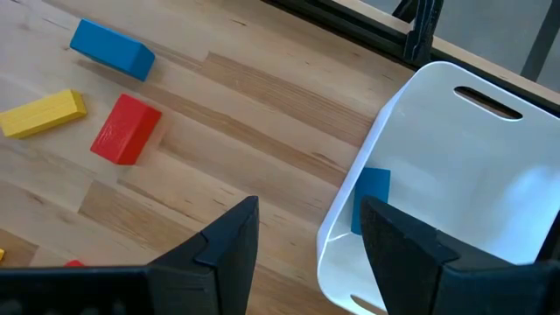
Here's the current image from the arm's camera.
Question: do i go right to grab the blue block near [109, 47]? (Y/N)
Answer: N

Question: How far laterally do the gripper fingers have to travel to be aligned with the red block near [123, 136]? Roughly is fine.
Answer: 6 inches to the left

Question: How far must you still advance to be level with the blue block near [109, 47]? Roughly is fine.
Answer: 7 inches

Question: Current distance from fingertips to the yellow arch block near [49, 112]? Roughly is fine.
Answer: 12 inches

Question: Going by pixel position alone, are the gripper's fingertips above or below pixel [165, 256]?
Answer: above

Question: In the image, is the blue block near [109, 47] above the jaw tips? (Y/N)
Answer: Y

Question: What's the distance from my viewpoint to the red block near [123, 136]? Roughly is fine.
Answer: 10 inches

